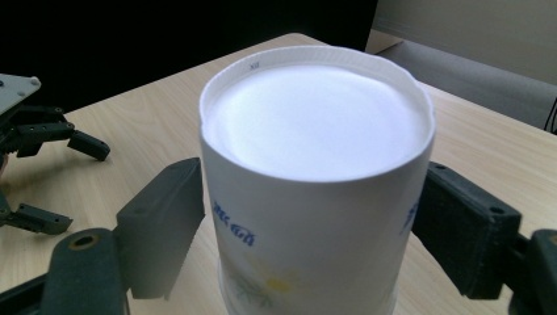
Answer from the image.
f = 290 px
**Question:** The point at (x=523, y=163) — depth?
(1) 29.6 centimetres (2) 60.9 centimetres (3) 125.2 centimetres
**Answer:** (1) 29.6 centimetres

**Question:** What distance is the point at (x=89, y=151) from the camera at?
(1) 32.0 centimetres (2) 67.0 centimetres (3) 7.3 centimetres (4) 15.2 centimetres
**Answer:** (1) 32.0 centimetres

**Question:** Could you estimate how far the point at (x=357, y=46) is from the camera?
(1) 128.8 centimetres (2) 191.5 centimetres (3) 86.7 centimetres
**Answer:** (1) 128.8 centimetres

**Question:** I need to know which of the point at (x=506, y=148) and the point at (x=175, y=298) is farther from the camera.
(1) the point at (x=175, y=298) (2) the point at (x=506, y=148)
**Answer:** (2) the point at (x=506, y=148)

**Question:** i need the depth for the point at (x=97, y=175)
(1) 56.0 centimetres (2) 31.7 centimetres (3) 10.2 centimetres (4) 18.0 centimetres
**Answer:** (2) 31.7 centimetres

**Question:** How far is the point at (x=523, y=163) from the point at (x=97, y=175)?
(1) 45.9 centimetres (2) 23.4 centimetres
**Answer:** (1) 45.9 centimetres

